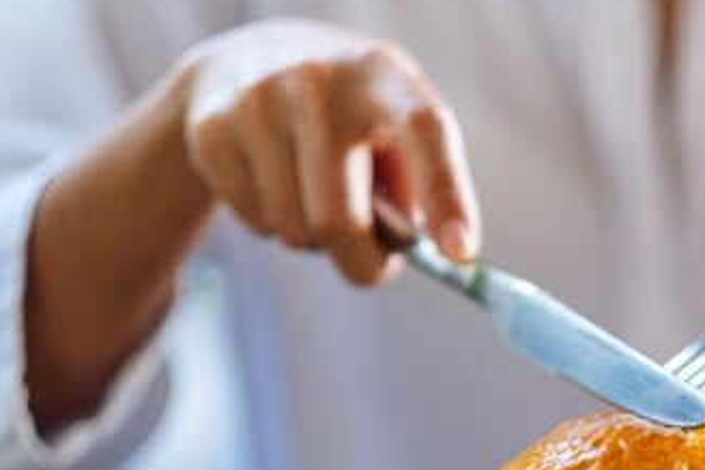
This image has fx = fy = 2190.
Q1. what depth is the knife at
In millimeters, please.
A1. 678

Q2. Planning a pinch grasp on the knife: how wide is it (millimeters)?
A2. 19

